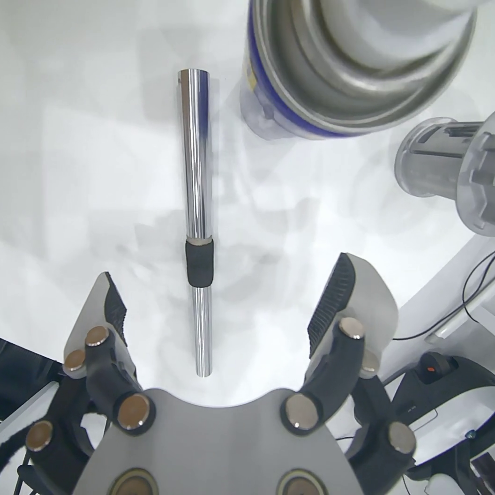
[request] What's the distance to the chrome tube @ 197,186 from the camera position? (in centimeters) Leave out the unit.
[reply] 13.5
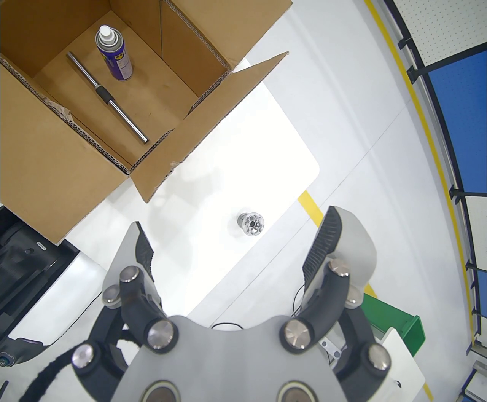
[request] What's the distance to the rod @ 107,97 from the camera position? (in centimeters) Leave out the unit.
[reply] 35.9
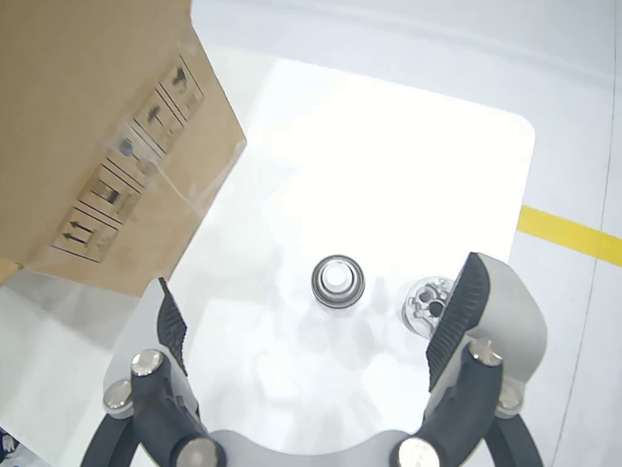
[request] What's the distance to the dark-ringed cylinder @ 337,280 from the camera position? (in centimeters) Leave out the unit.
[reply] 22.5
